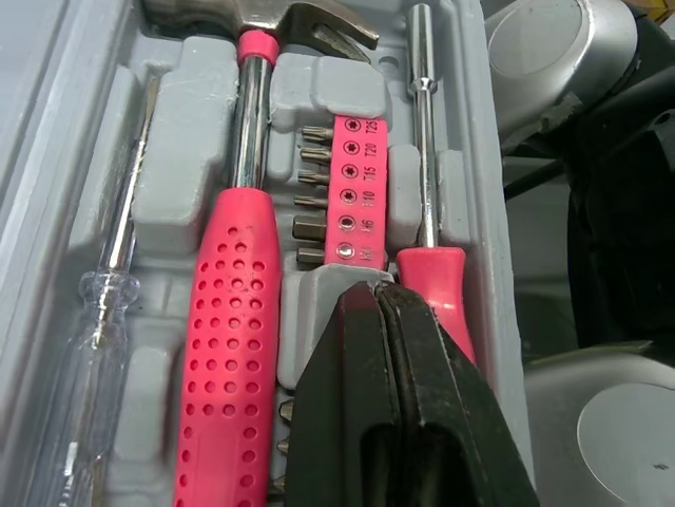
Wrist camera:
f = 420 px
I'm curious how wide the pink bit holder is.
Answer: About 1.6 cm.
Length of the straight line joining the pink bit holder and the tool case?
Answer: About 4.9 cm.
